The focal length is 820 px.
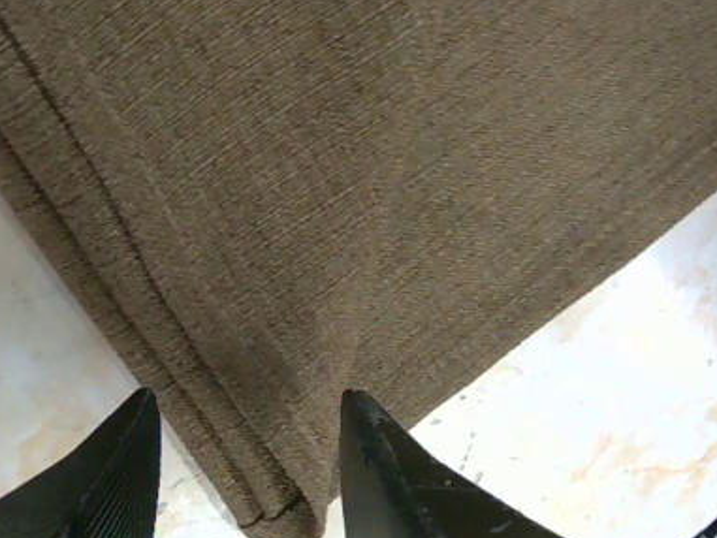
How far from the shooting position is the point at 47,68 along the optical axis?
0.428 feet

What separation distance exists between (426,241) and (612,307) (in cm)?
7.2

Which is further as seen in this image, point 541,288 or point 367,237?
point 541,288

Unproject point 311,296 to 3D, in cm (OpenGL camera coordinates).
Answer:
(-1.0, -0.6, -17.0)

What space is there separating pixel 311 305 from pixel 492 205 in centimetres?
5.4

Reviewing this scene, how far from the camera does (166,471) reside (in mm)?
177

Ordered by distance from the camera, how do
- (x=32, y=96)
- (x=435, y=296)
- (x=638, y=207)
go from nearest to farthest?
(x=32, y=96)
(x=435, y=296)
(x=638, y=207)

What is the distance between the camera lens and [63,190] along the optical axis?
0.138 metres

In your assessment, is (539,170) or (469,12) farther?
(539,170)

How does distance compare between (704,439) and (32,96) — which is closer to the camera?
(32,96)

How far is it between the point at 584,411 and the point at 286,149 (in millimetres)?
131

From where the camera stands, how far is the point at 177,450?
0.581ft

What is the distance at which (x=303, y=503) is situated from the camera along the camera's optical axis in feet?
0.610

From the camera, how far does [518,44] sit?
18.6cm

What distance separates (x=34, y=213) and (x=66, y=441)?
5.1 centimetres

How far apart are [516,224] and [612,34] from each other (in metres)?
0.048

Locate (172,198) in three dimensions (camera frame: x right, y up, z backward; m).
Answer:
(-0.035, 0.013, -0.149)

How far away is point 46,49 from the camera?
0.130 m

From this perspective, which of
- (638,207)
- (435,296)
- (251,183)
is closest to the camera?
(251,183)

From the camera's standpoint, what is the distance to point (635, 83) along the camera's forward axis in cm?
20.7

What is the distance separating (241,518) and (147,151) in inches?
3.52

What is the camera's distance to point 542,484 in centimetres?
24.4

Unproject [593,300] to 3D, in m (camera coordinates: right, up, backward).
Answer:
(0.062, -0.009, -0.227)
